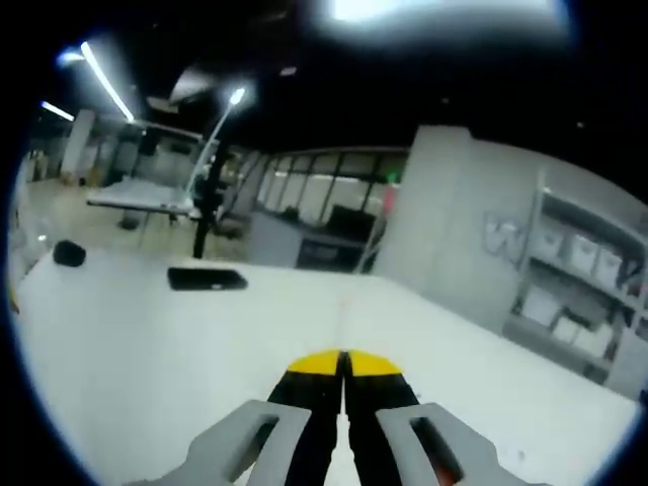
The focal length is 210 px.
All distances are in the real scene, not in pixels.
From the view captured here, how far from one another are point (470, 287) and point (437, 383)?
2.155 metres

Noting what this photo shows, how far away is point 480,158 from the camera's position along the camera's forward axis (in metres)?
2.027

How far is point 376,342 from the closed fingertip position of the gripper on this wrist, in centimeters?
28.5

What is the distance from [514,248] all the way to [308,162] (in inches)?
164.02

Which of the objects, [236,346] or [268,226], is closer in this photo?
[236,346]

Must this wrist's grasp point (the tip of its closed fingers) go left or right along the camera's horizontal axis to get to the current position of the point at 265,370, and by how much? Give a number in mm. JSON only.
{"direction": "left", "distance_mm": 100}

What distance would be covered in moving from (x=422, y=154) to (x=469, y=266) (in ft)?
4.895

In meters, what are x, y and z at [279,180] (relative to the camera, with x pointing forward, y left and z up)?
(4.829, 1.402, 1.720)

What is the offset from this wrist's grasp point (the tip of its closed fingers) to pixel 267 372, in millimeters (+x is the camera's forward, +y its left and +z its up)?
(93, 96, -89)

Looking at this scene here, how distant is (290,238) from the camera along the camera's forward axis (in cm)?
207.7

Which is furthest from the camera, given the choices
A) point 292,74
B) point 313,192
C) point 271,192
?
point 271,192

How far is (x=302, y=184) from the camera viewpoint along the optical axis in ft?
14.606

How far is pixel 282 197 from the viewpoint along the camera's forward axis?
185.89 inches

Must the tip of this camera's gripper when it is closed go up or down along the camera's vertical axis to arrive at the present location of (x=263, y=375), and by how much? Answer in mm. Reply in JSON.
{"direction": "down", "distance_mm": 89}

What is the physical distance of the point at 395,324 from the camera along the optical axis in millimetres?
501

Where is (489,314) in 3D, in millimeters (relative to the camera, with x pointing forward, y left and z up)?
(1780, -1579, -648)

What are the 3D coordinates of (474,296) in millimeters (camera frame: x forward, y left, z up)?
(1963, -1469, -473)

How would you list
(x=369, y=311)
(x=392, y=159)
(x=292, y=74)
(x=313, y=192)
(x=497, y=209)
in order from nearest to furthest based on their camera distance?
1. (x=292, y=74)
2. (x=369, y=311)
3. (x=497, y=209)
4. (x=392, y=159)
5. (x=313, y=192)

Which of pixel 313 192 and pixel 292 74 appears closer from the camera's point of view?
pixel 292 74

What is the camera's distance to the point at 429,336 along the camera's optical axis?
47.4 cm

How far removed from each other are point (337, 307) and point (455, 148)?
2618 millimetres

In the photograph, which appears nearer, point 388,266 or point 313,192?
point 388,266

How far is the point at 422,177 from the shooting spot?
2.386 metres

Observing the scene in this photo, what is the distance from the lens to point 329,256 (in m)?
2.311

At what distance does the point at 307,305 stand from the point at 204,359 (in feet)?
0.908

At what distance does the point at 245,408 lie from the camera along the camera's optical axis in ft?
0.165

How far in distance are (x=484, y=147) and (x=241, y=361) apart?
2.995 metres
